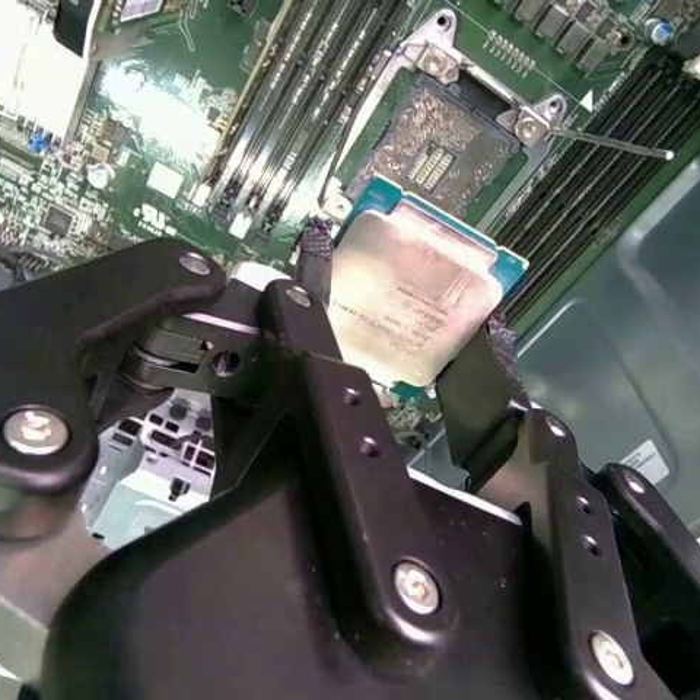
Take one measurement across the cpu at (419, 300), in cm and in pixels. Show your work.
Real size ≈ 4.2 cm
Edges: (334, 250), (473, 333)
Size in pixels = √((473 - 334)² + (333 - 250)²) = 162 px
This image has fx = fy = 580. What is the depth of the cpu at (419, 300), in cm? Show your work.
Depth = focal length · real size / size in pixels = 580 · 4.2 / 162 = 15.0 cm
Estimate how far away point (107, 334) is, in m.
0.081
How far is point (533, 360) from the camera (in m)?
0.281
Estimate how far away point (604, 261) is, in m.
0.265
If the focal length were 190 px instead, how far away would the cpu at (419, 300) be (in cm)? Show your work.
Depth = focal length · real size / size in pixels = 190 · 4.2 / 162 = 4.9 cm
